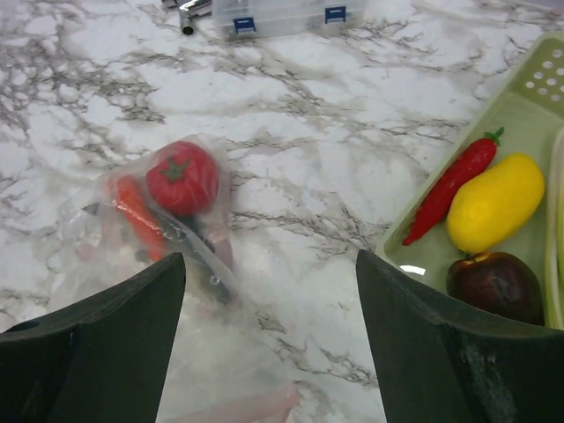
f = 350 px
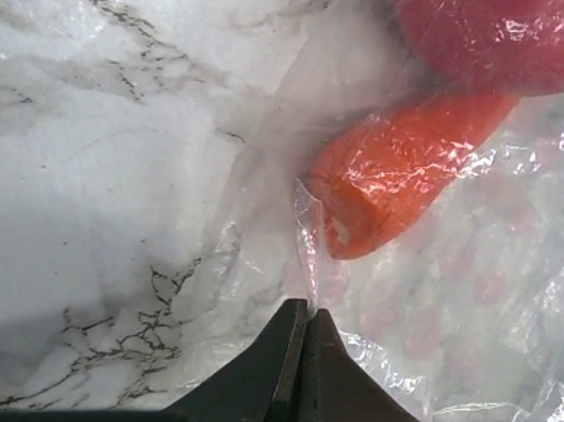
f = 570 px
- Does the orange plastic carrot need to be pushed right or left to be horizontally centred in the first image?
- right
